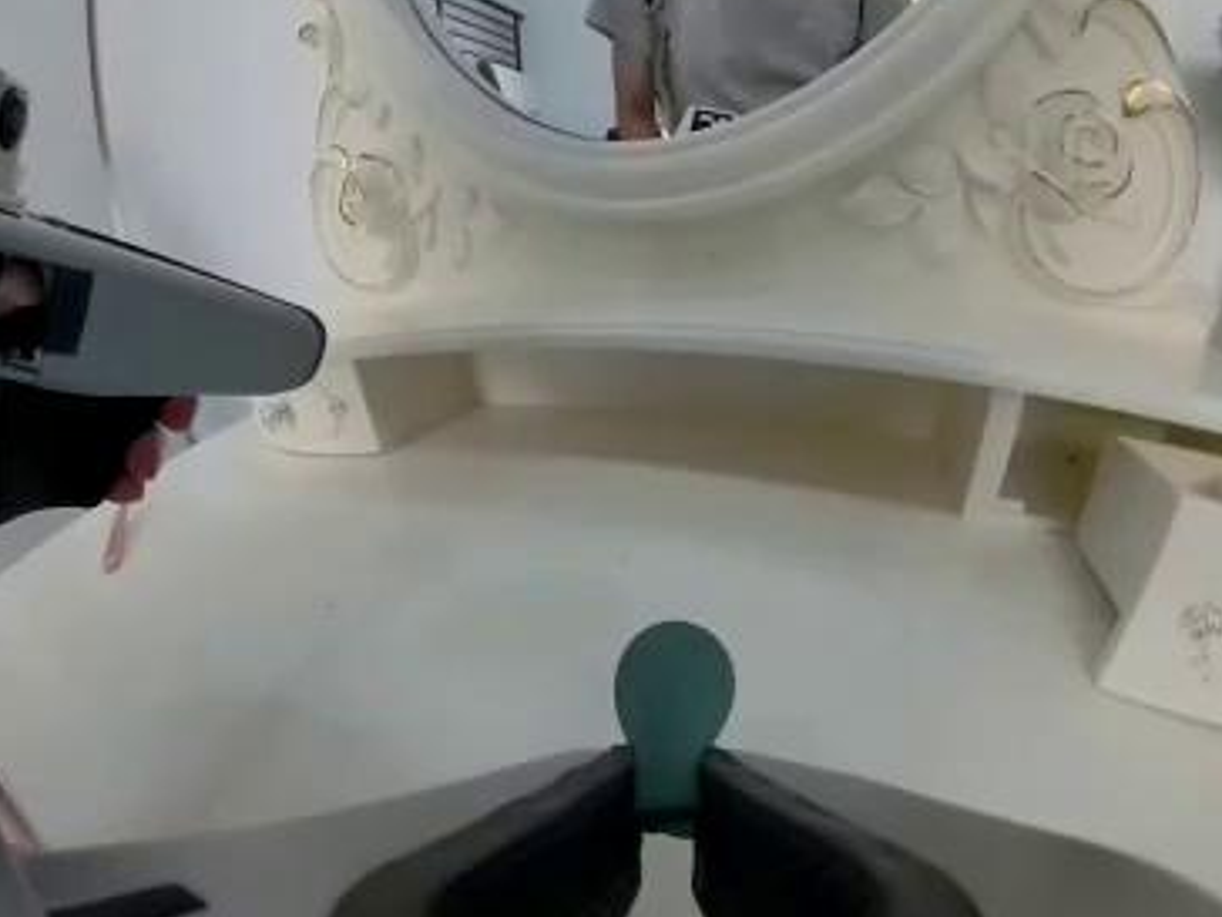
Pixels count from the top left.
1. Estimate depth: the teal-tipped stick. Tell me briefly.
Somewhere near 112 mm.
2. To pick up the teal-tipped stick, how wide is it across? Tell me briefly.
That'd be about 22 mm.
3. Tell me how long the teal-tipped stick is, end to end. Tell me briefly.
Around 48 mm long.
